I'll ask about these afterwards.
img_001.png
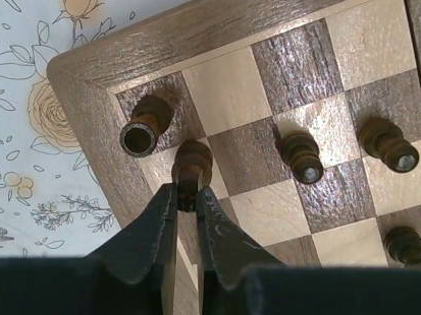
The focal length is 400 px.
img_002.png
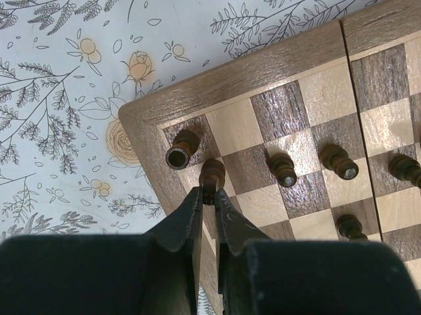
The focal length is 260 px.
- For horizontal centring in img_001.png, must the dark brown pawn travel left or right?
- Left
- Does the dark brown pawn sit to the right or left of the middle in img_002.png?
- Right
